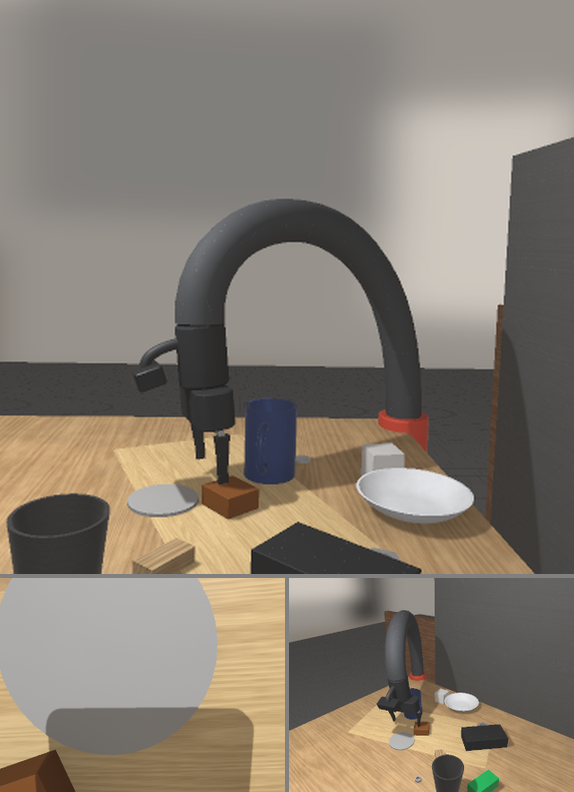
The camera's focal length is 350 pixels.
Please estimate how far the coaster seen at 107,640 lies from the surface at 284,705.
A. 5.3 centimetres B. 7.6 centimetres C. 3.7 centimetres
B
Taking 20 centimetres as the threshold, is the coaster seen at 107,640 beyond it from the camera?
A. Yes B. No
B
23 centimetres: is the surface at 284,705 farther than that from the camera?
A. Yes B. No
B
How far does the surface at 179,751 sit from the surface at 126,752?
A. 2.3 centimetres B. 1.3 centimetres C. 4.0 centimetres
A
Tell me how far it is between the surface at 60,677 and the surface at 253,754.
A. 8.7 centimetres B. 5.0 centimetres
A
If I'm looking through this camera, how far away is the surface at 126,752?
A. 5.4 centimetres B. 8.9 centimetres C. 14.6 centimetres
C
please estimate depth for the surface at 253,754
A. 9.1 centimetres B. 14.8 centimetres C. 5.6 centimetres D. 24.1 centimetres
B
